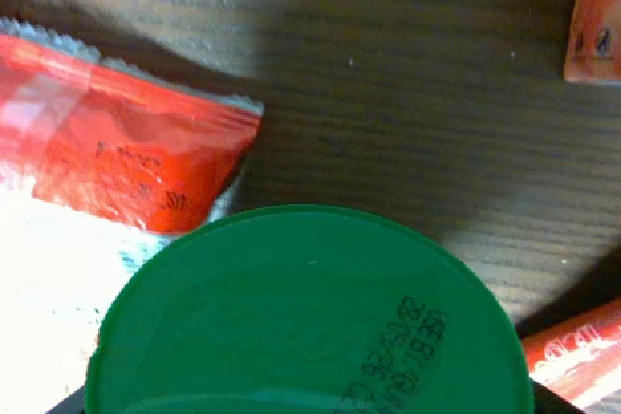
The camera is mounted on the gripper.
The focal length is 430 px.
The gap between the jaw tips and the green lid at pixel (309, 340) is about 3.7 cm.
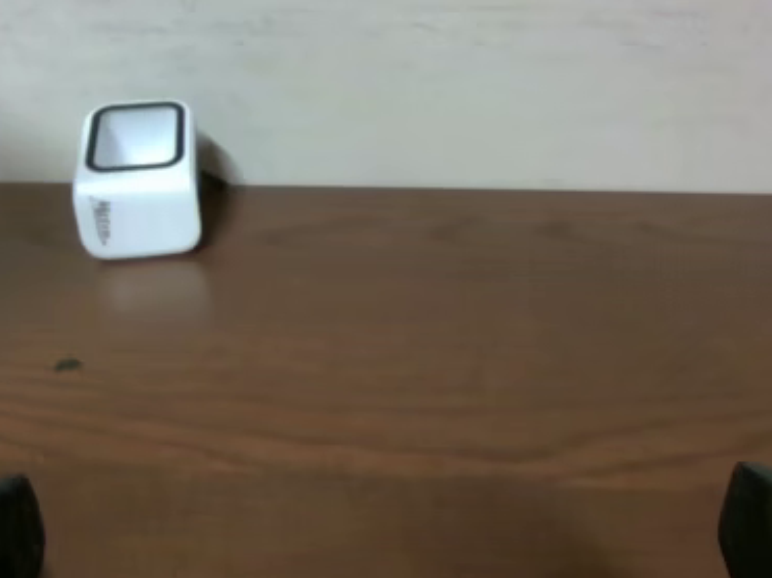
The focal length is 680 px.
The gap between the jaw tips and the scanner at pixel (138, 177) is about 43.9 cm.
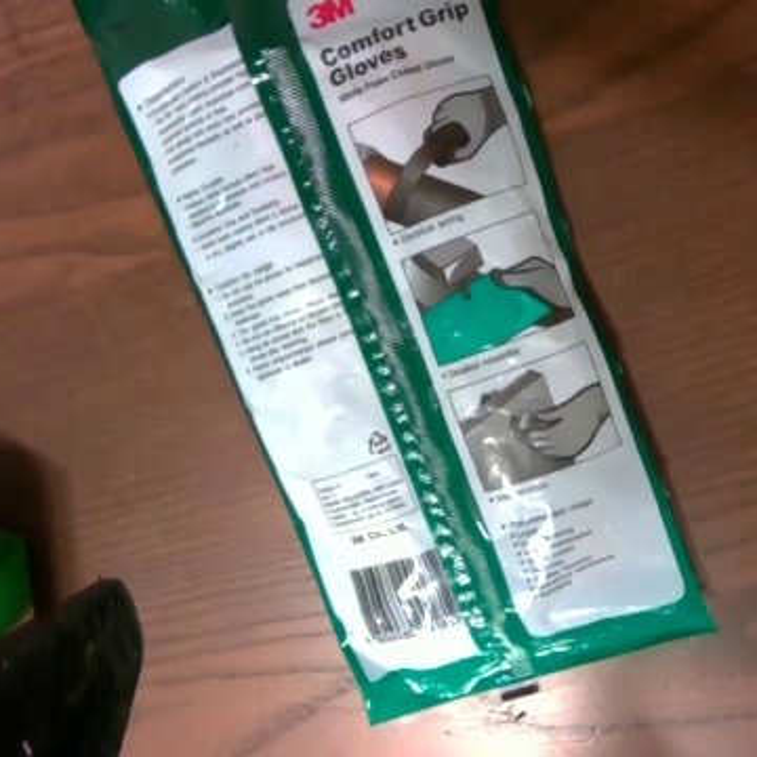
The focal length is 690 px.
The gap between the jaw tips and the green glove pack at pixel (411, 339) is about 14.8 cm.
